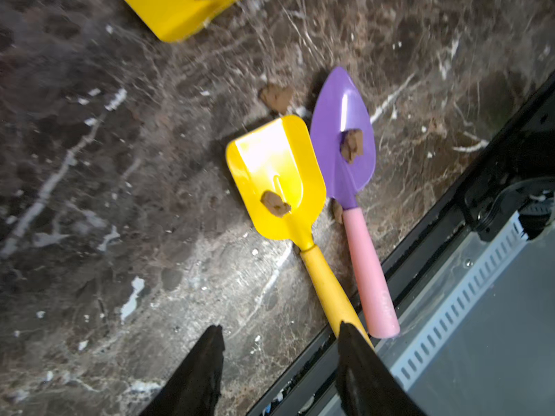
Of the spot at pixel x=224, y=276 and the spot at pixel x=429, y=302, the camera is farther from the spot at pixel x=429, y=302.
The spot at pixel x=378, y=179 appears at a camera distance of 23.3 cm.
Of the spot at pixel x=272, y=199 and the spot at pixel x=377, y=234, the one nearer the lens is the spot at pixel x=272, y=199.
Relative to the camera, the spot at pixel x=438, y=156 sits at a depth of 25.2 cm.
